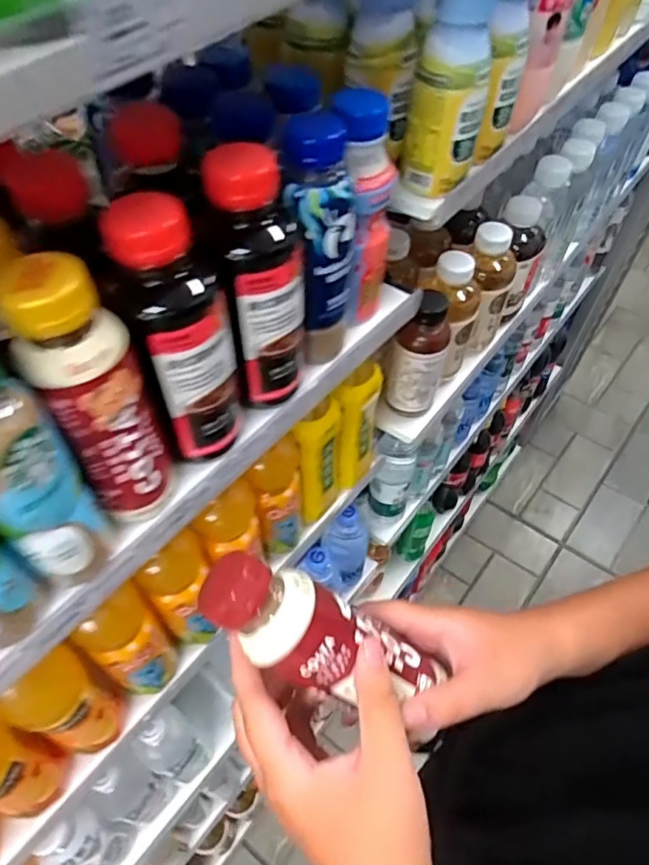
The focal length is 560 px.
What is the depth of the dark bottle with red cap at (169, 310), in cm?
34.0
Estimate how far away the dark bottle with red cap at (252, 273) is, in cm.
36.5
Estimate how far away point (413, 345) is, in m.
0.60
